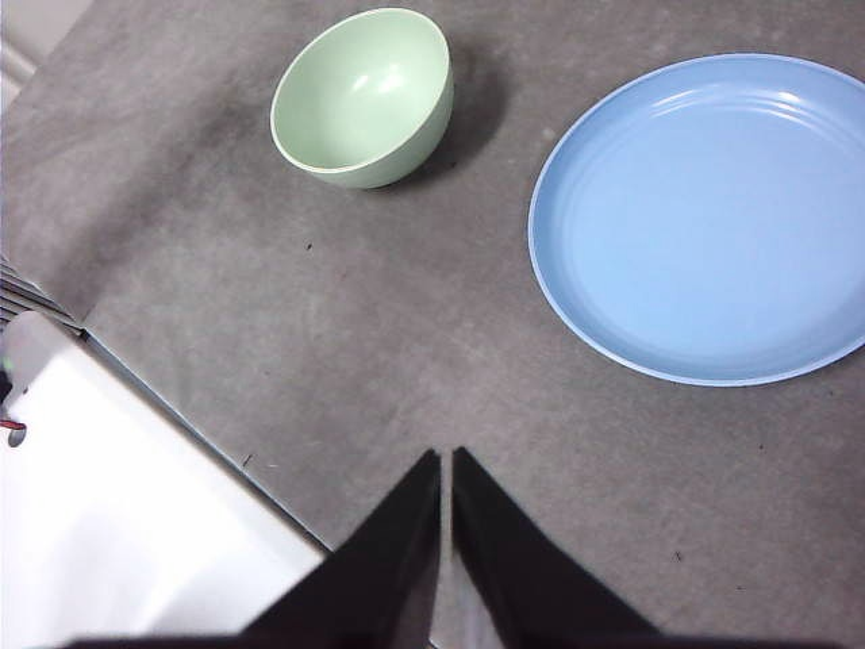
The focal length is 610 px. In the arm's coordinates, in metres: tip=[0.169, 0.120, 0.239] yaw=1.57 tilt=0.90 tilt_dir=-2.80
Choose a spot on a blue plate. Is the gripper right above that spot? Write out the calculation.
Blue plate: pixel (698, 212)
Where the gripper would land: (613, 564)
Gap right in the picture ≈ 0.071 m
Gap up in the picture ≈ 0.187 m
Picture right, in the arm's axes = (cos(yaw), sin(yaw)) = (cos(1.57), sin(1.57)) = (0.001, 1.000)
Picture up, in the arm's axes = (-sin(yaw), cos(yaw)) = (-1.000, 0.001)
Move = gap right × picture right + gap up × picture up = 0.071 × (0.001, 1.000) + 0.187 × (-1.000, 0.001) = (-0.187, 0.071) m
Target = tip + move = (0.169, 0.120) + (-0.187, 0.071) = (-0.018, 0.191) m
Length of the move = √((-0.187)² + 0.071²) = 0.200 m
Lined up (within 0.02 m)? 0.200 ≥ 0.02, so no
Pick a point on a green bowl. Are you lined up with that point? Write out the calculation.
Green bowl: pixel (365, 98)
Where the gripper would land: (613, 564)
Gap right in the picture ≈ -0.143 m
Gap up in the picture ≈ 0.337 m
Picture right, in the arm's axes = (cos(yaw), sin(yaw)) = (cos(1.57), sin(1.57)) = (0.001, 1.000)
Picture up, in the arm's axes = (-sin(yaw), cos(yaw)) = (-1.000, 0.001)
Move = gap right × picture right + gap up × picture up = -0.143 × (0.001, 1.000) + 0.337 × (-1.000, 0.001) = (-0.337, -0.143) m
Target = tip + move = (0.169, 0.120) + (-0.337, -0.143) = (-0.168, -0.023) m
Length of the move = √((-0.337)² + (-0.143)²) = 0.366 m
Lined up (within 0.02 m)? 0.366 ≥ 0.02, so no
